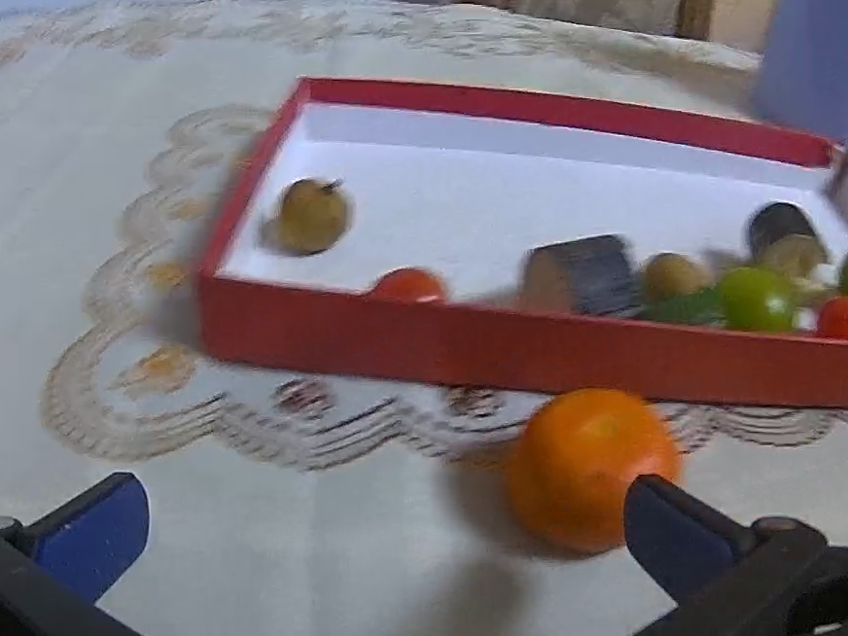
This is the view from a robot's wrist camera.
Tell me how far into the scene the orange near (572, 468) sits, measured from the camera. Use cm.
about 16.2 centimetres
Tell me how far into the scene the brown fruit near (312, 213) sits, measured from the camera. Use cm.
about 26.5 centimetres
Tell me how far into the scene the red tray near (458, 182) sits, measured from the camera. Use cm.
about 33.2 centimetres
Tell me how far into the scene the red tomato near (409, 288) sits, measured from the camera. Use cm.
about 22.4 centimetres
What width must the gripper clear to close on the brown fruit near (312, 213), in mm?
about 27 millimetres
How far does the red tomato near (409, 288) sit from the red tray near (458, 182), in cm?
about 12.3 centimetres
